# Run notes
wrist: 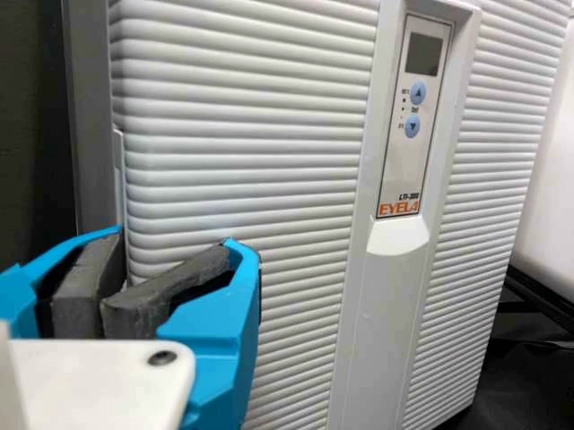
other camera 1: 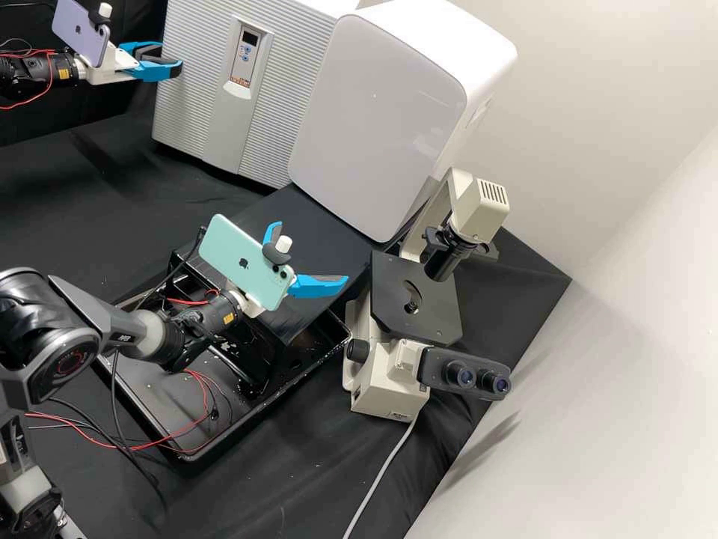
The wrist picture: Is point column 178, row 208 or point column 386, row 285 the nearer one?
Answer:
Point column 178, row 208.
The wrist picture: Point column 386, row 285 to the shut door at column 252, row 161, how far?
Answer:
About 13.0 cm.
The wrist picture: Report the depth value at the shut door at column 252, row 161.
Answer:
About 18.7 cm.
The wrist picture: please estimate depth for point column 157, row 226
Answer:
About 17.4 cm.
